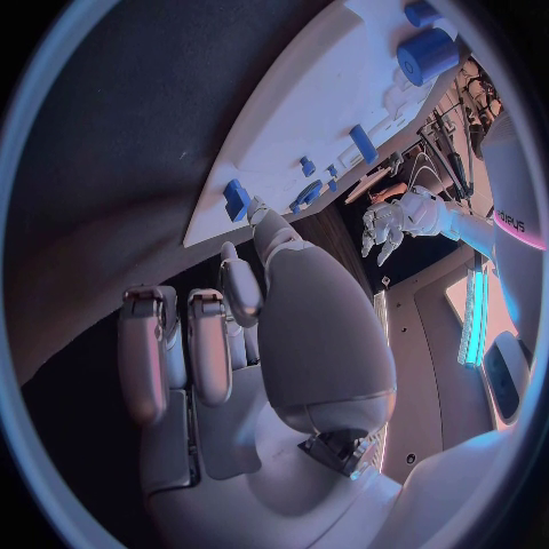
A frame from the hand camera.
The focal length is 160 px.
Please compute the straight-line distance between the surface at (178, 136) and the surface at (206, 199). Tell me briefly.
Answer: Around 6.1 centimetres.
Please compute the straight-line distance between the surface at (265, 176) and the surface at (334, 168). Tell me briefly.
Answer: Around 16.5 centimetres.
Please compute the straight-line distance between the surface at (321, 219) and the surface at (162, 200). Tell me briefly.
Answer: Around 172.2 centimetres.
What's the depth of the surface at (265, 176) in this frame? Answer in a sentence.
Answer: I'd estimate 15.1 centimetres.
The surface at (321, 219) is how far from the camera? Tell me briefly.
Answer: Roughly 162.0 centimetres.
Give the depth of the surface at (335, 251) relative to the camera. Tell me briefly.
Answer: Depth: 162.2 centimetres.
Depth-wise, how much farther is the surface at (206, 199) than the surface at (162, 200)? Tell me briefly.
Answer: Close to 3.0 centimetres.
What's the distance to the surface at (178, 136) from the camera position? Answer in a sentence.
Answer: It's about 6.3 centimetres away.
